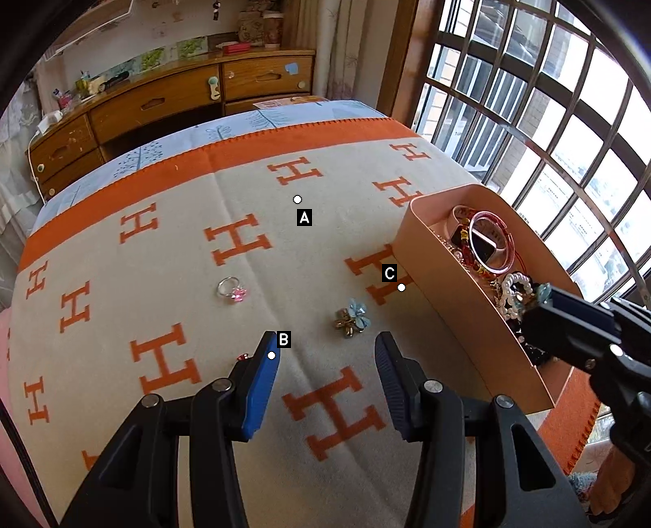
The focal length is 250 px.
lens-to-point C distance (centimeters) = 18.1
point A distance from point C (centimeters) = 12.3
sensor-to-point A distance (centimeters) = 22.5
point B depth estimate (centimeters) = 10.6
